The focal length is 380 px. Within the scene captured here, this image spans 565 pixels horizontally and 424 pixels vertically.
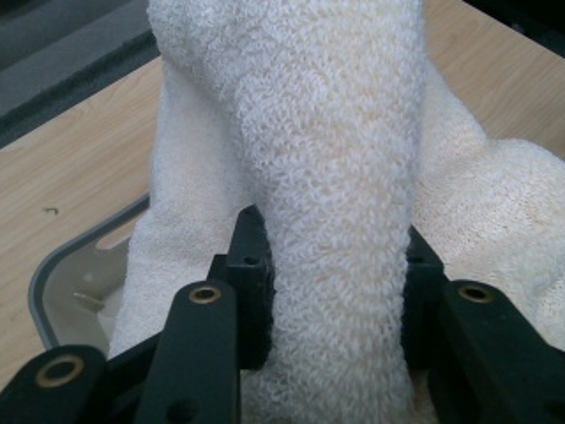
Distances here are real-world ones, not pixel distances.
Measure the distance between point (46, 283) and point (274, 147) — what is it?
29.2 cm

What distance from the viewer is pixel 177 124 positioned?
5.00 inches

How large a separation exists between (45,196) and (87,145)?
7.6 centimetres

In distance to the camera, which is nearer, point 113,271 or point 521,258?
point 521,258

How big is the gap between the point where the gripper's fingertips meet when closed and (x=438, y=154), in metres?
0.050

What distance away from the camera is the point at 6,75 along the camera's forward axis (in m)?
1.352

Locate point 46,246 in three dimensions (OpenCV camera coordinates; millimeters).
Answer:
(-248, 36, 397)

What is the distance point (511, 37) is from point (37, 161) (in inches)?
23.95

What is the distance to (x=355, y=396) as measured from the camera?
0.071m

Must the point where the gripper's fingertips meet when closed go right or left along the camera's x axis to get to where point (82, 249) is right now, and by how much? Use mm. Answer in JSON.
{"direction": "left", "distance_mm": 171}

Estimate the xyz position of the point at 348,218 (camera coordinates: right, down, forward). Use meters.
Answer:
(0.012, 0.001, 0.072)

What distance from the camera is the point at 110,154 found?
0.446 metres

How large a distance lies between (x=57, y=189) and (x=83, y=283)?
158 mm

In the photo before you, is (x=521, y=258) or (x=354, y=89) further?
(x=521, y=258)

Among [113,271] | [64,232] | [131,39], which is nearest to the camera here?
[113,271]

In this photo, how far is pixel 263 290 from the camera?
7.7 cm

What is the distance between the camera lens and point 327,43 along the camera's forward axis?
73 mm

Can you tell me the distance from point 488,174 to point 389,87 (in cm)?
5.5

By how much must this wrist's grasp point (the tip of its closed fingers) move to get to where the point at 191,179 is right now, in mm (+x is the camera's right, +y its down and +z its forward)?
(-37, -18, 9)

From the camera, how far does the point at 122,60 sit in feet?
4.723

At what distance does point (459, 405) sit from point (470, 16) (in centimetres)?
58.1

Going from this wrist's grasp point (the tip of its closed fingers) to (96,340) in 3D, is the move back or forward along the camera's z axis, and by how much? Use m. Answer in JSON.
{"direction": "forward", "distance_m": 0.207}

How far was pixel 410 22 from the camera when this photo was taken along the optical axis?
0.072 metres

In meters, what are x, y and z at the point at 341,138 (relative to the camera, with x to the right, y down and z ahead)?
(0.011, -0.014, 0.072)

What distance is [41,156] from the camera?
1.473ft

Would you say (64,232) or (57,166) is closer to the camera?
(64,232)

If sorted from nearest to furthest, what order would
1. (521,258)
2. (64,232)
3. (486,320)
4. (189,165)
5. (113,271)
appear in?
(486,320) → (521,258) → (189,165) → (113,271) → (64,232)
